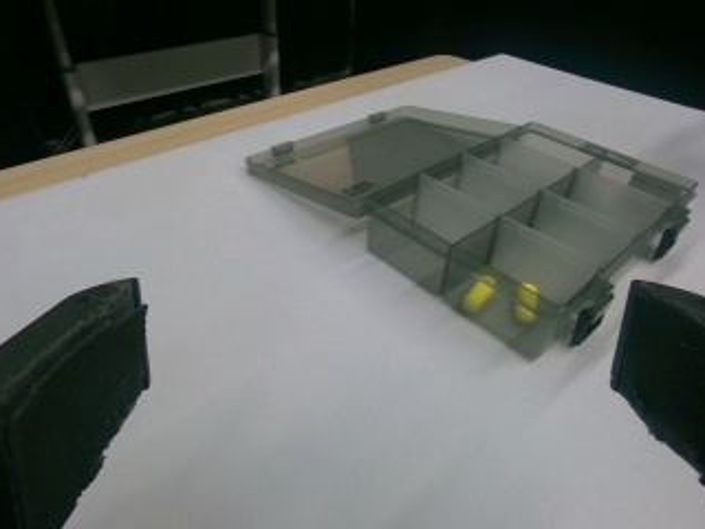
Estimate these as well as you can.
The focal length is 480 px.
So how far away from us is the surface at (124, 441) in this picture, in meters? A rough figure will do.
Approximately 0.21 m.
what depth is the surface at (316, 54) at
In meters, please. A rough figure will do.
The depth is 2.18 m.
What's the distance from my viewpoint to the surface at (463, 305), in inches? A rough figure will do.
Depth: 11 in.
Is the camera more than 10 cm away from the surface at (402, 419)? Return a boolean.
true
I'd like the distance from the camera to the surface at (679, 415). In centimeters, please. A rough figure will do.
I'd say 8 cm.
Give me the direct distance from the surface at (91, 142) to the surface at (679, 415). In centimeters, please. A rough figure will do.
Roughly 181 cm.
